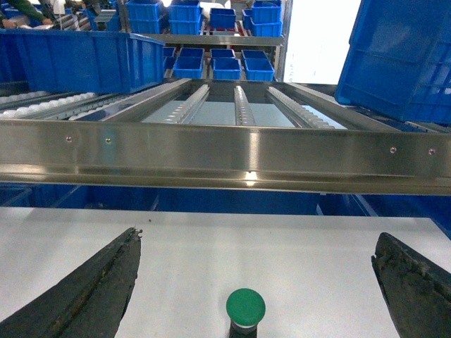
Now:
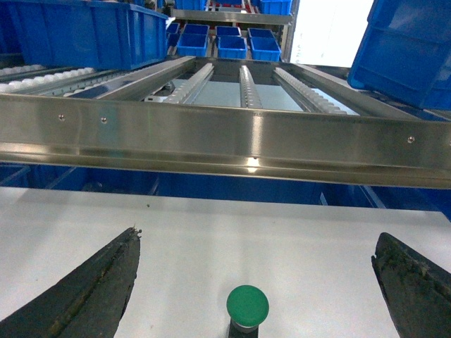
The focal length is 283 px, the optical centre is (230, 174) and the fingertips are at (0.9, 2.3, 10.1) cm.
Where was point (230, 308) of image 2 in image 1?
[229, 310]
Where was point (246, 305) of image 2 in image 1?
[245, 306]
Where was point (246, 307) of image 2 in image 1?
[245, 308]
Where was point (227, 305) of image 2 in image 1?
[227, 308]
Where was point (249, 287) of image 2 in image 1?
[247, 290]
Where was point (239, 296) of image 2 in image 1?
[238, 298]
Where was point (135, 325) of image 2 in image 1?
[139, 333]
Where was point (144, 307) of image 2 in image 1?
[147, 316]
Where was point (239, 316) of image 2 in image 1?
[238, 316]
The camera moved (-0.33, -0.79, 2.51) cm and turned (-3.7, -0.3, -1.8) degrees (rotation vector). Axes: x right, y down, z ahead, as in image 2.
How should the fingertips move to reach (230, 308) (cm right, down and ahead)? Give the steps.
In image 1: (229, 310)
Lens distortion: small
With the camera's turn undone = (229, 310) rotated by (3.7, 0.3, 1.8) degrees = (227, 288)
Disparity in y = 288 − 308 = -20 px
Pixels from centre = 288 − 174 = 114 px
Depth = (focal length × move down − pixels from centre × move ahead) ÷ disparity = (283 × (-0.79) − 114 × 2.51) ÷ (-20) = (-223.57 − 286.14) ÷ (-20) = -509.71 ÷ (-20) = 25.5 cm
Right of the camera = (x − centre x) × depth ÷ focal length = (230 − 230) × 25.5 ÷ 283 = 0.0 cm
Down from the camera = (y − centre y) × depth ÷ focal length = (308 − 174) × 25.5 ÷ 283 = 12.1 cm
From the fingertips = (right, down, depth) − fingertips = (0.0, 12.1, 25.5) − (0.9, 2.3, 10.1) = (-0.9, 9.8, 15.4) cm
Between the fingers? no
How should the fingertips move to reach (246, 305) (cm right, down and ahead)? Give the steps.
In image 1: (245, 306)
Lens distortion: small
With the camera's turn undone = (245, 306) rotated by (3.7, 0.3, 1.8) degrees = (242, 285)
Disparity in y = 285 − 305 = -20 px
Pixels from centre = 285 − 174 = 111 px
Depth = (focal length × move down − pixels from centre × move ahead) ÷ disparity = (283 × (-0.79) − 111 × 2.51) ÷ (-20) = (-223.57 − 278.61) ÷ (-20) = -502.18 ÷ (-20) = 25.1 cm
Right of the camera ≈ 1.5 cm
Down from the camera ≈ 11.8 cm
From the fingertips = (right, down, depth) − fingertips = (1.5, 11.8, 25.1) − (0.9, 2.3, 10.1) = (0.6, 9.5, 15.0) cm
Between the fingers? no
